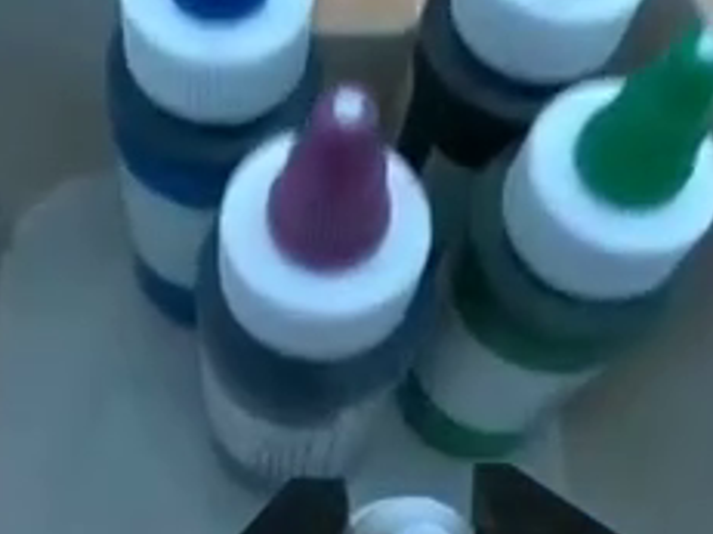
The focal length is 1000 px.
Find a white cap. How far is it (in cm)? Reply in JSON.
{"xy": [541, 29], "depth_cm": 14.4}
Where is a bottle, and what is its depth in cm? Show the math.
Pixel: (591, 217)
Edge pixels: (500, 170), (656, 310)
Size in the image = √((656 - 500)² + (310 - 170)²) = 210 px
True size ≈ 3.0 cm
Depth = focal length · true size / size in the image = 1000 · 3.0 / 210 = 14.3 cm
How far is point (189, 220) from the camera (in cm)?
17.1
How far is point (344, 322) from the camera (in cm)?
12.6
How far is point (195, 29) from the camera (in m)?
0.136
